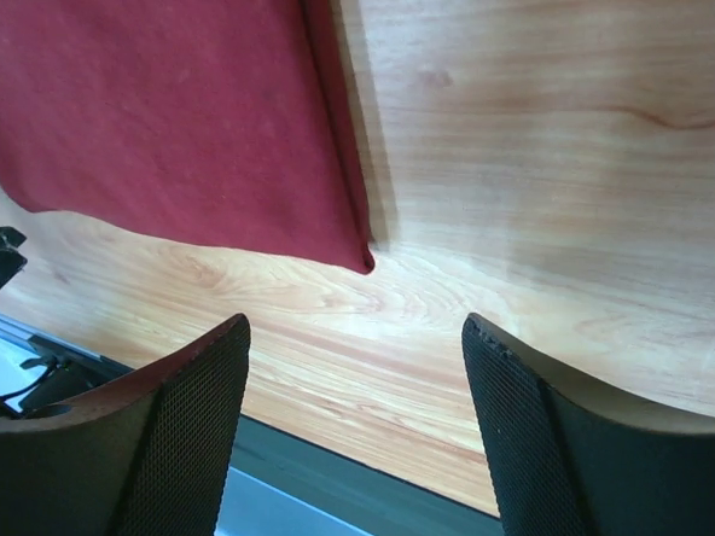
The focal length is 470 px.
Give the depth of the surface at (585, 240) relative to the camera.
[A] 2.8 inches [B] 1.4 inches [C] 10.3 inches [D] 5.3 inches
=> D
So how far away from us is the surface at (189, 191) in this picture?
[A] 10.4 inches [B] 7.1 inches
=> B
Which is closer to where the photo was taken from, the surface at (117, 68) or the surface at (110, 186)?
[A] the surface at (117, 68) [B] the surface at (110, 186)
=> A
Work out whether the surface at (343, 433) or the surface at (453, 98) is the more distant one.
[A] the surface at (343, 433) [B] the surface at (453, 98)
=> A
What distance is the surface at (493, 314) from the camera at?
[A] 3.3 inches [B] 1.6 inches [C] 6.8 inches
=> C
